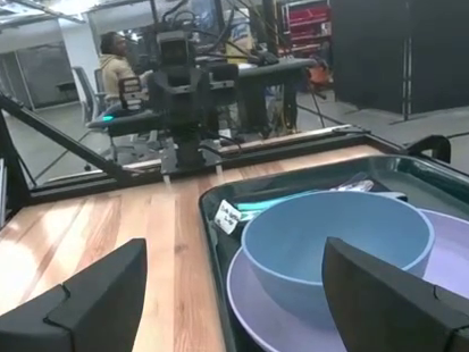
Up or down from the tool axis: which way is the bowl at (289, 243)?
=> down
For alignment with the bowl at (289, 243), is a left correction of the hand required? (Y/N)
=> N
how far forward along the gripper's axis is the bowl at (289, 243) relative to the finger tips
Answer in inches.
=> 9 inches
